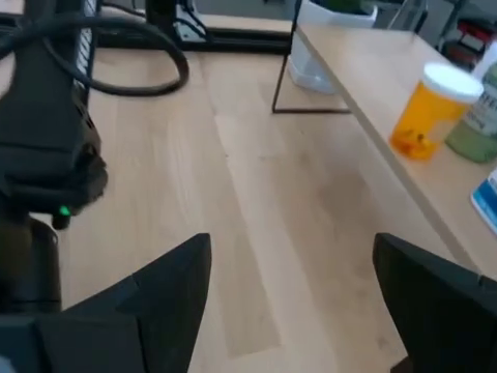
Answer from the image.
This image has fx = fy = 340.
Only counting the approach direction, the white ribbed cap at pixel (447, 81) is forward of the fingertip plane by 6.2 inches.
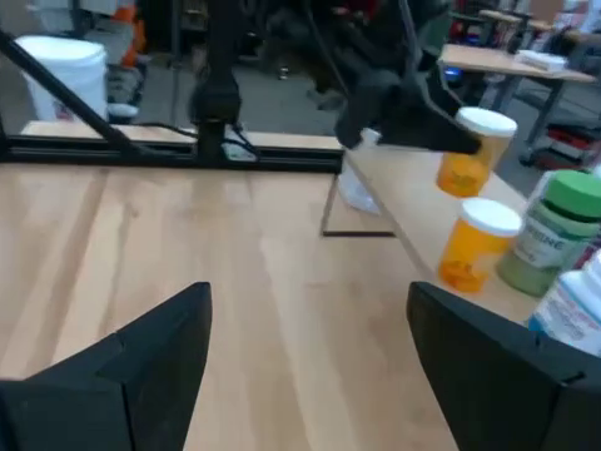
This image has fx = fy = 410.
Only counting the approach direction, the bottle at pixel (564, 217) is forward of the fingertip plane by 7.4 inches.
